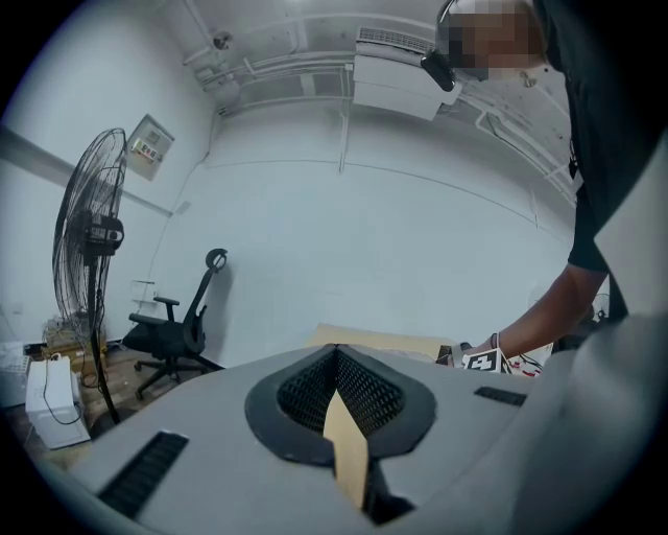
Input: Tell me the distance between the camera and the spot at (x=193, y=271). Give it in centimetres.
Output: 122 cm.
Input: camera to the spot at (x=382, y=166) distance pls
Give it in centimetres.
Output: 126 cm.
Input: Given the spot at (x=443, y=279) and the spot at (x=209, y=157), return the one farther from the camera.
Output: The spot at (x=209, y=157).
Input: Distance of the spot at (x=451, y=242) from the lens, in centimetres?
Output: 116 cm.
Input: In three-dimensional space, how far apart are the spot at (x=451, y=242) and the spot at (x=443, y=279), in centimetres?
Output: 33 cm.
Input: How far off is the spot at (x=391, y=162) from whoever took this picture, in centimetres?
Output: 126 cm.
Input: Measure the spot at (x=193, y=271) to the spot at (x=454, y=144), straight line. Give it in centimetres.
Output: 308 cm.
